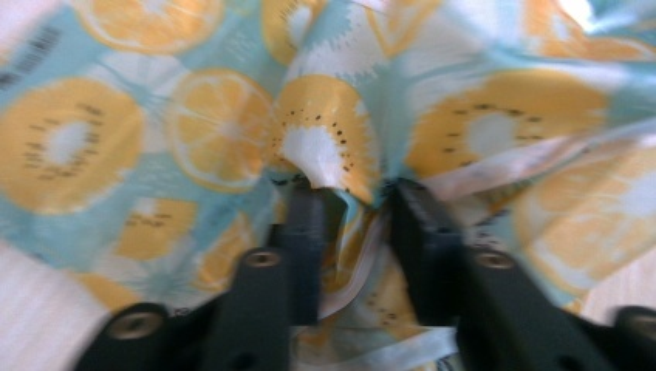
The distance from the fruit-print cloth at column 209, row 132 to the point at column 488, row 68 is 9.9 centimeters.
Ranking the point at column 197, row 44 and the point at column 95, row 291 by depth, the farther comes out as the point at column 197, row 44.
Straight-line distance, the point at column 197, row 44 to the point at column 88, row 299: 10.6 centimeters.
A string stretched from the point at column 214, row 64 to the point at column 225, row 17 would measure 2.3 centimeters.
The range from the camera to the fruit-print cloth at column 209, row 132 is 13.0 centimeters.
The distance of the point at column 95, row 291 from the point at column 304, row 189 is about 8.3 centimeters.
